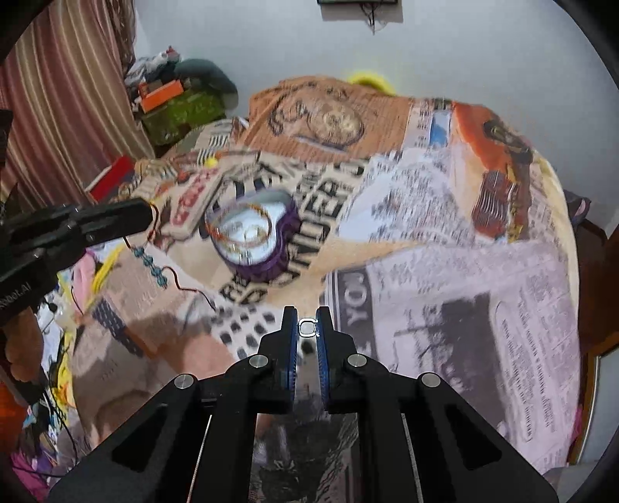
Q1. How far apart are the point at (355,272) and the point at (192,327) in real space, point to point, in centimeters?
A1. 15.9 cm

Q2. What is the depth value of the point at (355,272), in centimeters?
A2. 18.7 cm

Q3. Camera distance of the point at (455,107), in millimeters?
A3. 461 mm

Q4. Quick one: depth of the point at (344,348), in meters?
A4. 0.088 m

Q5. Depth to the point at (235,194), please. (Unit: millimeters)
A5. 311 mm

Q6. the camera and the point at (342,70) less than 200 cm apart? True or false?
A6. true

